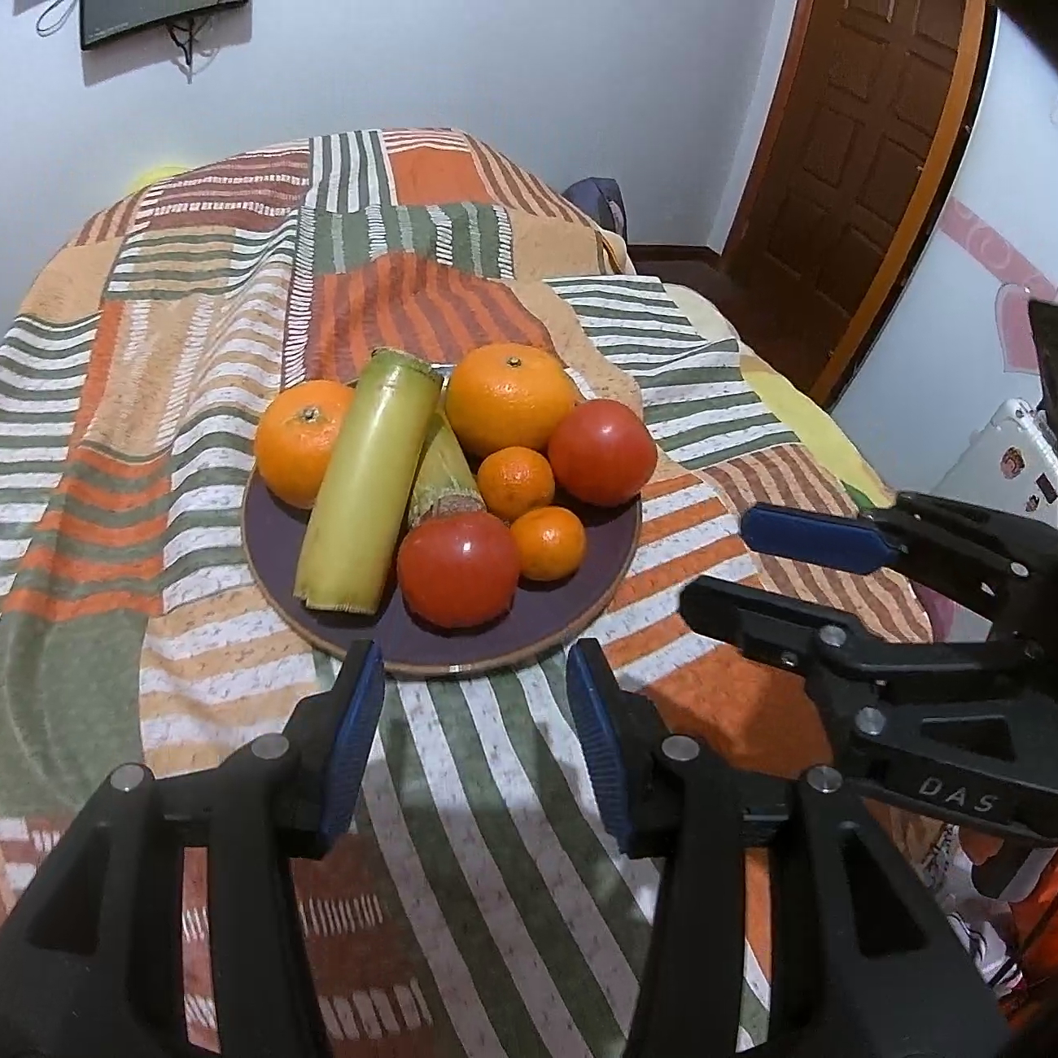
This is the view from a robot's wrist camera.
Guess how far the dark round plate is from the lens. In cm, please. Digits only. 20.1
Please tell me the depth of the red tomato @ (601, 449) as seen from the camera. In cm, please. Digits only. 20.8
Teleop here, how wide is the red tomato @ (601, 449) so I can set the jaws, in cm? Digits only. 4.7
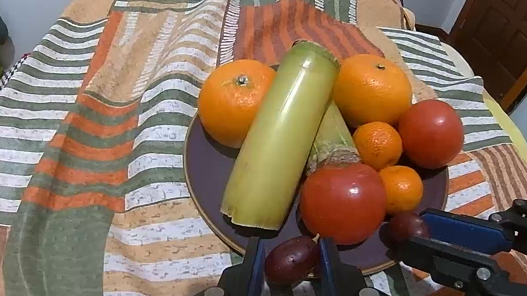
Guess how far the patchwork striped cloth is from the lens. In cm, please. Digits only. 13.0
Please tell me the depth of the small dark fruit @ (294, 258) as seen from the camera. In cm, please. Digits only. 11.1
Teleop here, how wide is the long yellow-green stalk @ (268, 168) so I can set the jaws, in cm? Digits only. 3.4
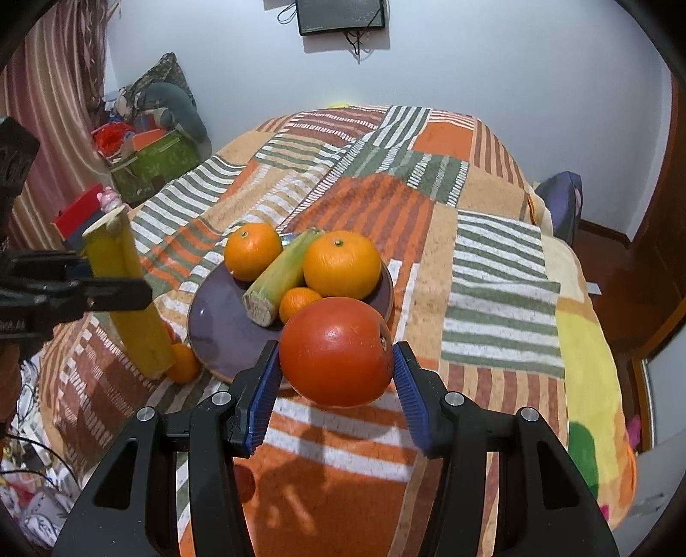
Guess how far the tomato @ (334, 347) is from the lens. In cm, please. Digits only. 9.3
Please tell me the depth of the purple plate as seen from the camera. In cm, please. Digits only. 21.5
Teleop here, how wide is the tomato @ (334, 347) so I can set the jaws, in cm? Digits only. 4.5
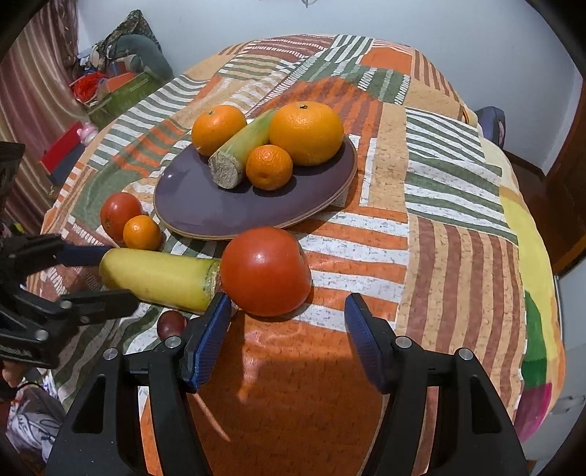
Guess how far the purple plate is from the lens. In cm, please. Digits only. 18.4
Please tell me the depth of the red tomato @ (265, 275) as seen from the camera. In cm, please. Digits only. 10.6
